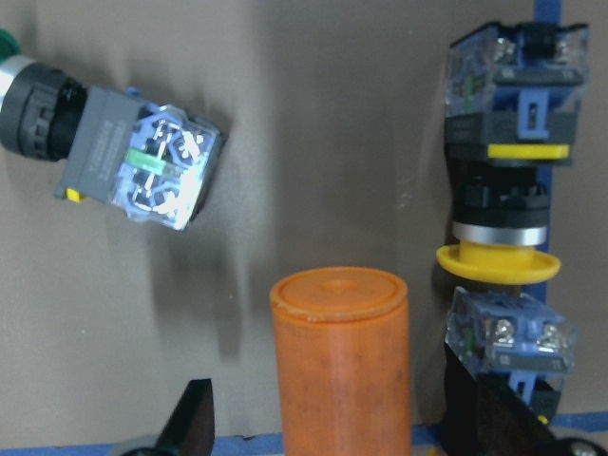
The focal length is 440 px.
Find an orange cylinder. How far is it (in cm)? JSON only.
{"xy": [338, 317], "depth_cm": 12.7}
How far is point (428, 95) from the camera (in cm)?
15.9
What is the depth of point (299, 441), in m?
0.141
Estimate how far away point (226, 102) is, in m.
0.157
